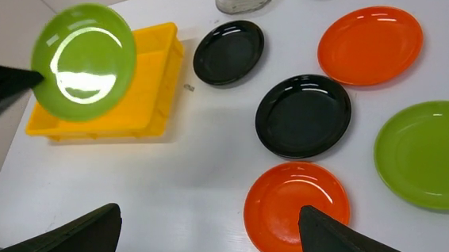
To avoid a collision with the green plate at x=420, y=149, should the gripper sidestep left or right?
Answer:
left
How should the orange plate at x=291, y=185 be displaced, using the camera's left/right, up/down and forward/back directions, so that it sits where the green plate at x=420, y=149 is? I need it in centimetres.
Answer:
right by 16.3 centimeters / up by 5.2 centimeters / back by 5.8 centimeters
Considering only the image's vertical axis, to reach the orange plate at x=291, y=185, which way does the black plate at x=304, y=114 need to move?
Answer:
down
